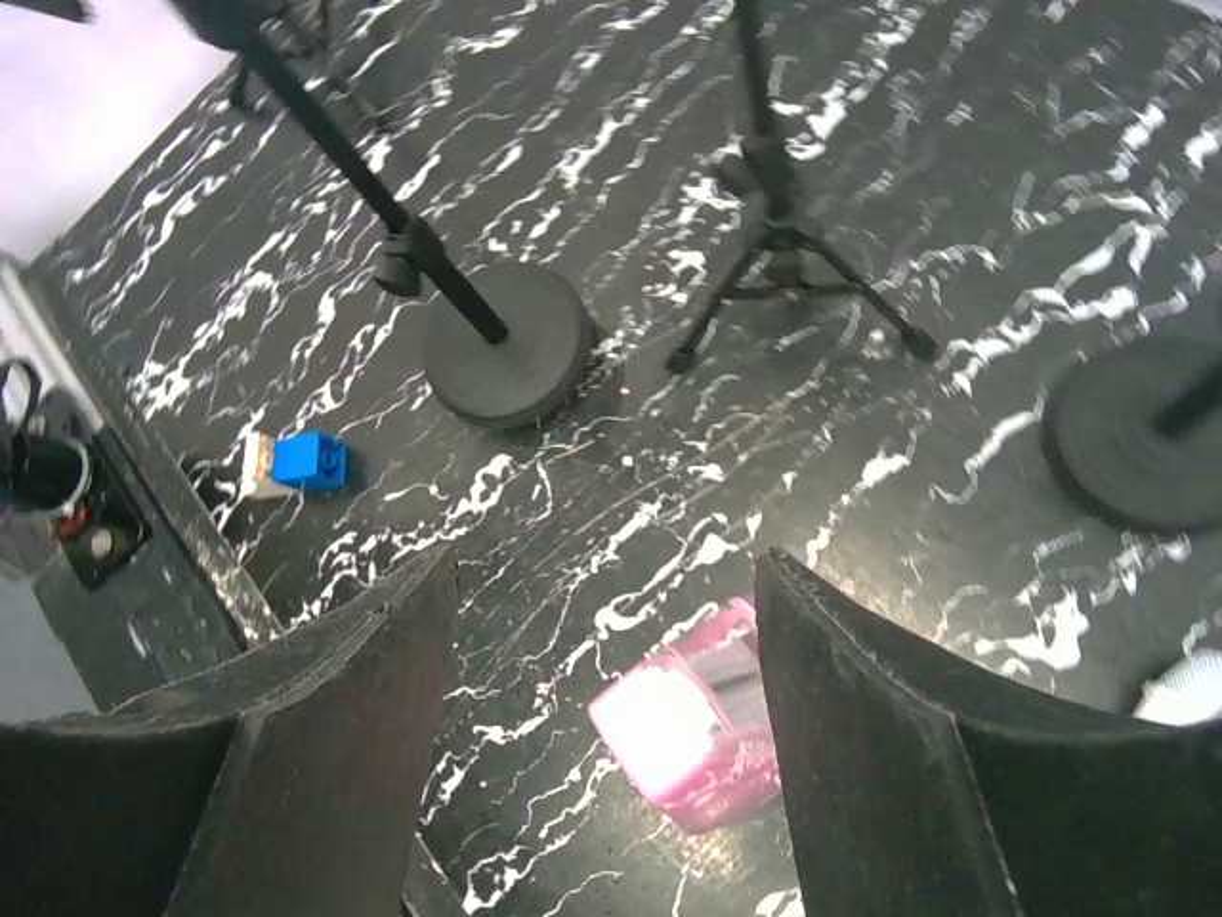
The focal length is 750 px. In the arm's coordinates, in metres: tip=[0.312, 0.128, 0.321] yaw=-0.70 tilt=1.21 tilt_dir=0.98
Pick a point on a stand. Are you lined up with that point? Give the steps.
Stand: at (1131, 419)
Where the gripper would land if lowered straight down: (734, 648)
Error right in the image ≈ 0.203 m
Error up in the image ≈ 0.121 m
Image right, in the arm's axes = (cos(yaw), sin(yaw)) = (cos(-0.70), sin(-0.70)) = (0.765, -0.644)
Image up, in the arm's axes = (-sin(yaw), cos(yaw)) = (0.644, 0.765)
Move = error right · image right + error up · image up = 0.203 · (0.765, -0.644) + 0.121 · (0.644, 0.765) = (0.233, -0.038) m
New position = tip + move = (0.312, 0.128) + (0.233, -0.038) = (0.545, 0.090) m
Length of the move = √(0.233² + (-0.038)²) = 0.236 m
Lined up (within 0.02 m)? 0.236 ≥ 0.02, so no
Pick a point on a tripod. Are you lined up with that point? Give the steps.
Tripod: at (760, 176)
Where the gripper would land if lowered straight down: (734, 648)
Error right in the image ≈ 0.028 m
Error up in the image ≈ 0.211 m
Image right, in the arm's axes = (cos(yaw), sin(yaw)) = (cos(-0.70), sin(-0.70)) = (0.765, -0.644)
Image up, in the arm's axes = (-sin(yaw), cos(yaw)) = (0.644, 0.765)
Move = error right · image right + error up · image up = 0.028 · (0.765, -0.644) + 0.211 · (0.644, 0.765) = (0.157, 0.143) m
New position = tip + move = (0.312, 0.128) + (0.157, 0.143) = (0.469, 0.271) m
Length of the move = √(0.157² + 0.143²) = 0.212 m
Lined up (within 0.02 m)? 0.212 ≥ 0.02, so no
